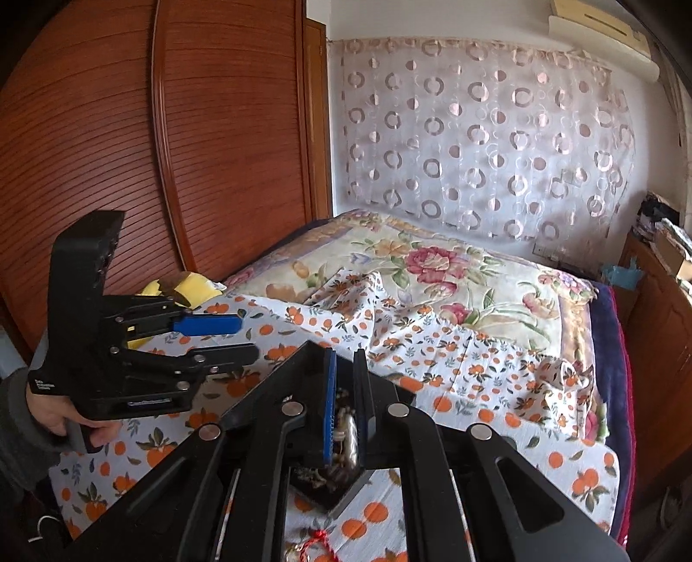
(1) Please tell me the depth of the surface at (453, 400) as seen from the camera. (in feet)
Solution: 0.9 feet
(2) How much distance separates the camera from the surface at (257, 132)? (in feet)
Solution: 3.0 feet
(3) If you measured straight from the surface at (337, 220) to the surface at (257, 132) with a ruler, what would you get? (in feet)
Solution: 2.0 feet
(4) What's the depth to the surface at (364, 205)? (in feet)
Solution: 7.3 feet
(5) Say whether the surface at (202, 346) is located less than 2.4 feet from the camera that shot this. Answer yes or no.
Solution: yes
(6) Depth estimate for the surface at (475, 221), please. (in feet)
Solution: 5.8 feet
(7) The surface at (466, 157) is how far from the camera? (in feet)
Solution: 5.1 feet
